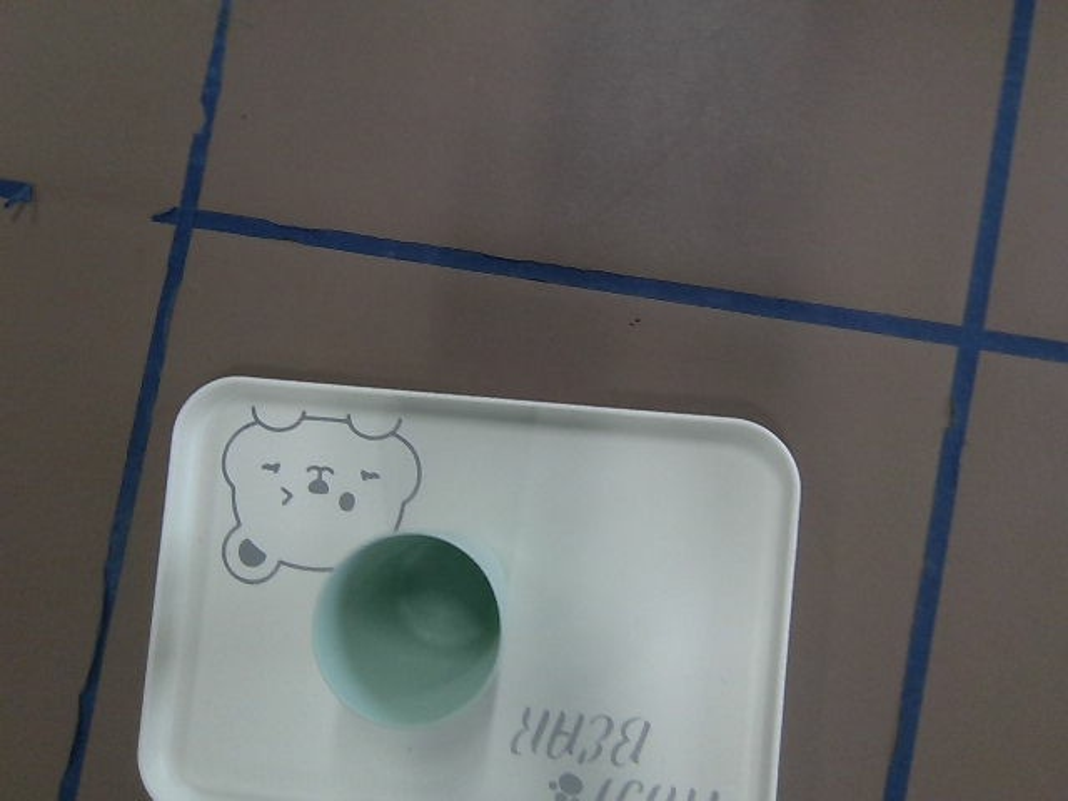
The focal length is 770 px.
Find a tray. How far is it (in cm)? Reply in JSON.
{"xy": [636, 533], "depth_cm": 37.9}
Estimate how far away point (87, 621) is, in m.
0.399
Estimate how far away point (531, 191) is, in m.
0.395
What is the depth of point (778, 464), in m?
0.373
